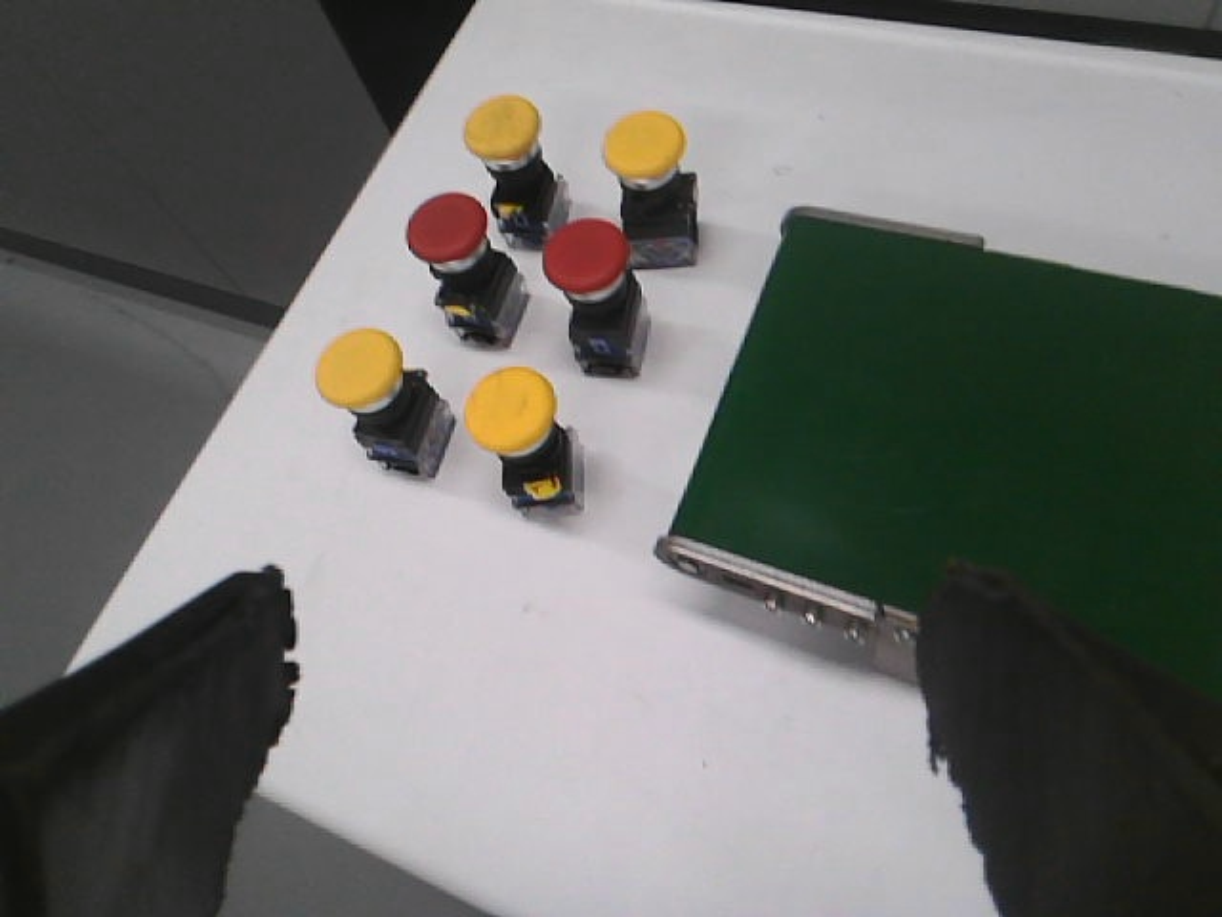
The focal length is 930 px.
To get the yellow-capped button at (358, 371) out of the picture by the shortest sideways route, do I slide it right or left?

left

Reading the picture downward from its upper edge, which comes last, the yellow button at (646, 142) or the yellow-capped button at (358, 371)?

the yellow-capped button

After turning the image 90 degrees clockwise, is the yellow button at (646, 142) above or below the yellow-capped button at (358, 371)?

below

